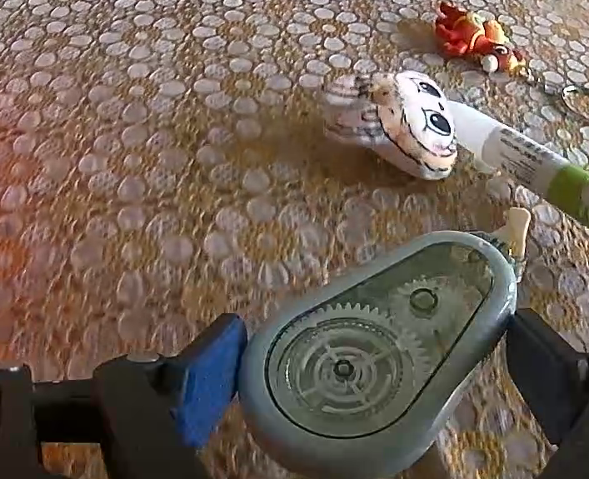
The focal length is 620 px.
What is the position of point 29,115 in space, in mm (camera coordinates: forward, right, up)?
(259, -120, 52)

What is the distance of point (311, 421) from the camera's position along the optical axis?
13.3cm

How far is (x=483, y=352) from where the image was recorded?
14.0 centimetres

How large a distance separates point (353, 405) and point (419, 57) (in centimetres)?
21.8

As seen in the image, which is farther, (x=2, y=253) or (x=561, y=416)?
(x=2, y=253)

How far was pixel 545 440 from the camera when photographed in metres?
0.179

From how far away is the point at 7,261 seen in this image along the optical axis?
21.1 cm

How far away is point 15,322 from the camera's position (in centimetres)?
19.6

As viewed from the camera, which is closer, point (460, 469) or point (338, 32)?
point (460, 469)

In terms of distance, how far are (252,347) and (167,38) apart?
0.207m

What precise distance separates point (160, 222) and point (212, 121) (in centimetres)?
5.8

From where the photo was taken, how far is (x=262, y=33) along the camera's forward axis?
307mm

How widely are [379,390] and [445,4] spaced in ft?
0.817

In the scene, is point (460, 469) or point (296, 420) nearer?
point (296, 420)

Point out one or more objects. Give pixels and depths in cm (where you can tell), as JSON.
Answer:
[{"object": "grey-green correction tape dispenser", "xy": [376, 358], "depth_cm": 14.3}, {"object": "tube", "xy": [567, 187], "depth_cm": 21.4}, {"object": "lace-pattern cloth", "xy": [151, 87]}]

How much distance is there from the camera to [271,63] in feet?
0.956

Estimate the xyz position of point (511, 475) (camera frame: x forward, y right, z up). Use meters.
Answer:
(0.173, 0.063, -0.073)

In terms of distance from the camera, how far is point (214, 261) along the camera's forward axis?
218mm
